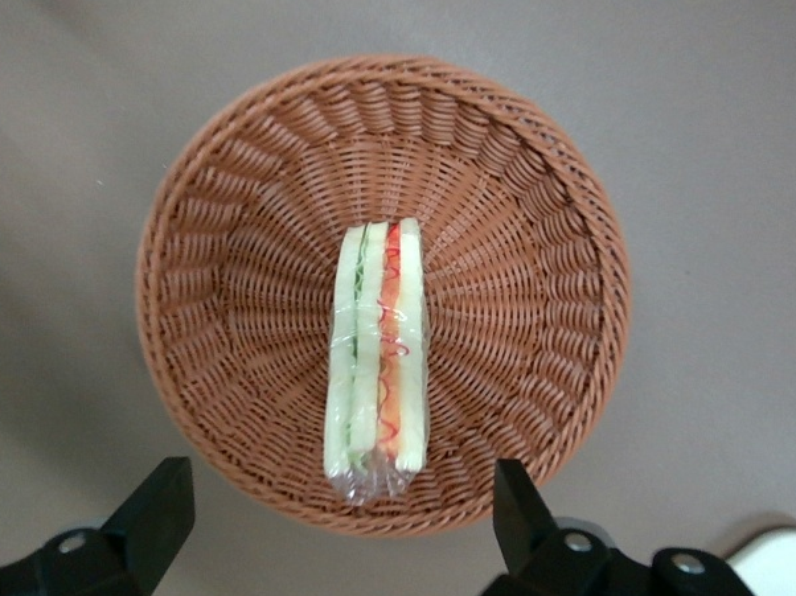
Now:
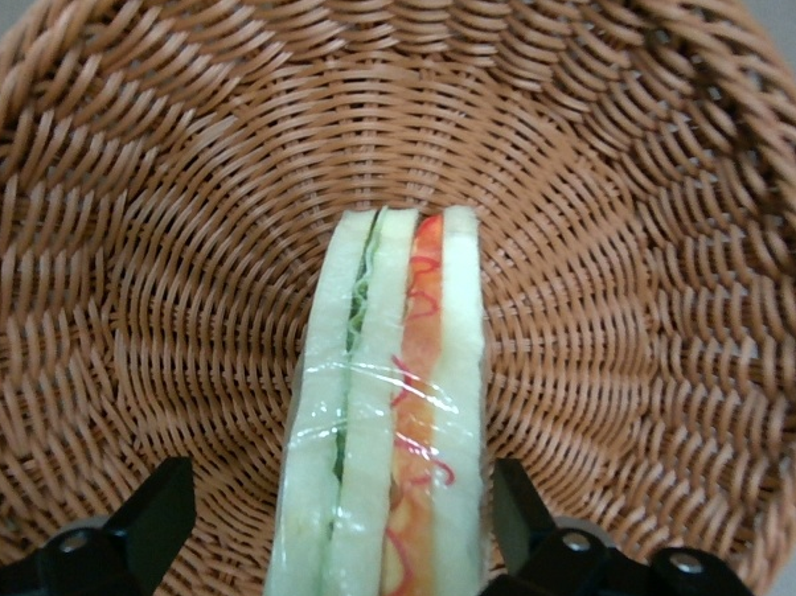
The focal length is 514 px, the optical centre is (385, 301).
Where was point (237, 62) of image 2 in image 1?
[280, 154]
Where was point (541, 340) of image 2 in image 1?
[469, 286]
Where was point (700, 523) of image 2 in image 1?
[571, 381]
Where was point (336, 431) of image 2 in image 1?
[352, 336]
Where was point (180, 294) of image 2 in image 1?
[263, 284]
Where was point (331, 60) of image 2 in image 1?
[331, 143]
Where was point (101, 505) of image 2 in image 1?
[234, 408]
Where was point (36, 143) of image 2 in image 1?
[186, 214]
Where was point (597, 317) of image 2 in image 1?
[502, 269]
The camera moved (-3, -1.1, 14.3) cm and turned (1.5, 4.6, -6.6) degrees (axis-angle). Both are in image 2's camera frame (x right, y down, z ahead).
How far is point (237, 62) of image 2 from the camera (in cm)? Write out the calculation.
Same point in image 1: (280, 154)
Lens distortion: small
With the camera's turn undone = (280, 154) rotated by (-1.5, -4.6, 6.6) degrees = (254, 152)
Shift in y = 152 - 62 = 90 px
Pixels from centre = 152 - 301 = -149 px
Depth = (focal length * move down - pixels from centre * move ahead) / shift = (514 * (-1.1) - (-149) * 14.3) / 90 = (-565.4 - (-2130.7)) / 90 = 1565.3 / 90 = 17.4 cm
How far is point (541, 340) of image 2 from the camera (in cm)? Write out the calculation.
Same point in image 1: (469, 286)
Lens distortion: small
With the camera's turn undone = (469, 286) rotated by (-1.5, -4.6, 6.6) degrees = (428, 307)
Shift in x = 428 - 541 = -113 px
Pixels from centre = 428 - 385 = 43 px
Depth = (focal length * move right - pixels from centre * move ahead) / shift = (514 * (-3) - 43 * 14.3) / (-113) = (-1542 - 614.9) / (-113) = -2156.9 / (-113) = 19.1 cm
